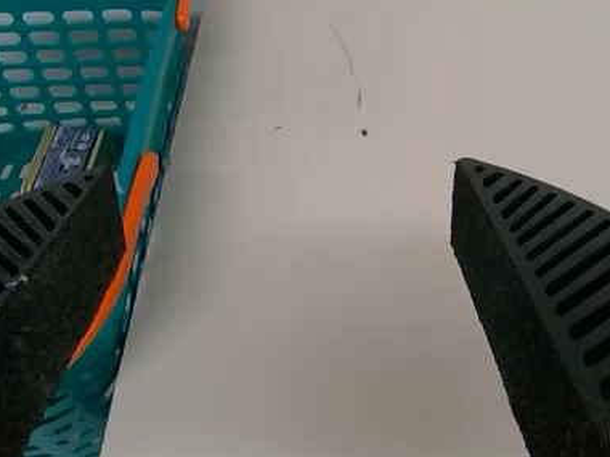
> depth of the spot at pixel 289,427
0.303 m
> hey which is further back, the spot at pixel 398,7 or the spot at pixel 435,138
the spot at pixel 398,7
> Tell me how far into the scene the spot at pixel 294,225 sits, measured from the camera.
0.375 m
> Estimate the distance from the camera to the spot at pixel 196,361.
0.325 m
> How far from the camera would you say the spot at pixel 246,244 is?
0.368 m
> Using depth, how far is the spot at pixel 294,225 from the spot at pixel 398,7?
0.240 m
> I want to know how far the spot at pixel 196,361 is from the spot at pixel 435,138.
0.211 m
